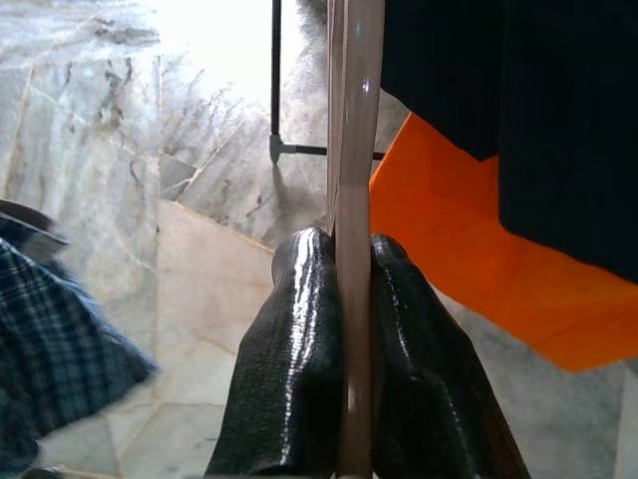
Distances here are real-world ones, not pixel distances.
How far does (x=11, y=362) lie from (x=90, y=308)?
2.62 inches

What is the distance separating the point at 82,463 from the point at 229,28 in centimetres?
103.8

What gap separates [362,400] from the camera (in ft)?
0.215

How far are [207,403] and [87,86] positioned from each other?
0.795 m

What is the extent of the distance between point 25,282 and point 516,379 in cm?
74.3

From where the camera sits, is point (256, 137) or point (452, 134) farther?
point (256, 137)

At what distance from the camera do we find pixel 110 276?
0.746m

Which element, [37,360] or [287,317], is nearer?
[287,317]

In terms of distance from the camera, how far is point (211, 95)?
970 millimetres

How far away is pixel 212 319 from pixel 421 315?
2.317 ft

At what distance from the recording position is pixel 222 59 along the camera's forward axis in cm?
103.1

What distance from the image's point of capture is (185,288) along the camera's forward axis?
745mm

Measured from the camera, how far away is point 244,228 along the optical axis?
2.664 ft

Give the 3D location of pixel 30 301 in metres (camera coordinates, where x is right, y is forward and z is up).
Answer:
(-0.222, 0.302, -0.051)

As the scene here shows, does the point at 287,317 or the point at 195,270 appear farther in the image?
the point at 195,270

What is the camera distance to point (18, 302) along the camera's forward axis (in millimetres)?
295

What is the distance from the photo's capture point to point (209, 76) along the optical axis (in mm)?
999

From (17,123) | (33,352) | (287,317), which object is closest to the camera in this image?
(287,317)

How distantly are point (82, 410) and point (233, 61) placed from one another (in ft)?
2.946

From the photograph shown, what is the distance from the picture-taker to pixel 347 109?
2.85 inches

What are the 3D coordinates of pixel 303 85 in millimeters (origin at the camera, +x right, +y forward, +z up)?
(-46, 1009, 375)

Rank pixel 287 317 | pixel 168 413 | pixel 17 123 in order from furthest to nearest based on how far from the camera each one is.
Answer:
pixel 17 123 > pixel 168 413 > pixel 287 317

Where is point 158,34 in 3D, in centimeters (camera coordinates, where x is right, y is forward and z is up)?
(-43.6, 106.0, 53.1)
